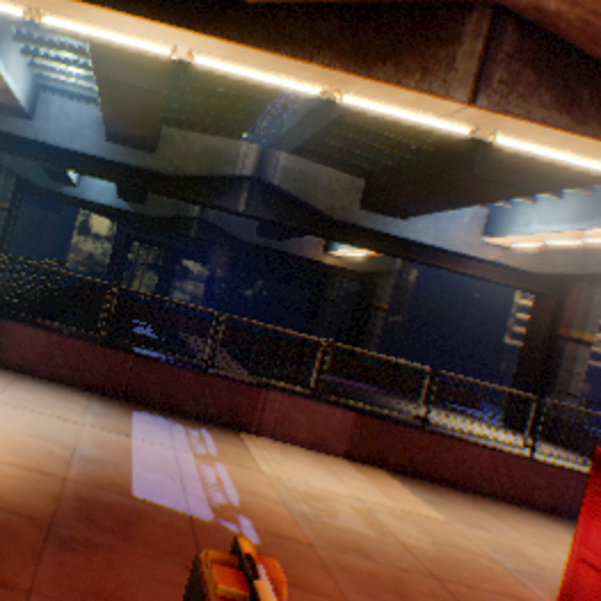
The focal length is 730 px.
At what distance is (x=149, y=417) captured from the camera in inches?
533

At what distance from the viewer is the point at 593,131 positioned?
11910mm

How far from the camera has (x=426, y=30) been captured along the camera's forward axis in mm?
11266

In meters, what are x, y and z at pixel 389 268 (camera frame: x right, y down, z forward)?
(6.24, -2.72, 60.49)

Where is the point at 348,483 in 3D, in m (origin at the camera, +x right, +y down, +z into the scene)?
(0.65, 3.08, 13.22)

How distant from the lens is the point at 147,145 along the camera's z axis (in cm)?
2915

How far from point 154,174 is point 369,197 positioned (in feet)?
30.0

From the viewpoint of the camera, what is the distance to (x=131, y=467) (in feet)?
32.1

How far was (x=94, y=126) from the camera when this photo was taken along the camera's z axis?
2972cm

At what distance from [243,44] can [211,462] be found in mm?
6372

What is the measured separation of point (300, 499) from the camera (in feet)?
36.2

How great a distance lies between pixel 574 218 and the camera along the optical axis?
27.5m

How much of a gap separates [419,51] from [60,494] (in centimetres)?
803

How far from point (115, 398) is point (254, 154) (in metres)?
19.1

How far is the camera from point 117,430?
11621 mm

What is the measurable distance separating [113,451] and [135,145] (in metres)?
21.8

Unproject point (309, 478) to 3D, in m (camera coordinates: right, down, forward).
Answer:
(0.00, 2.90, 12.61)

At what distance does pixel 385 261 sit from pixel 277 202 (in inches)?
1109
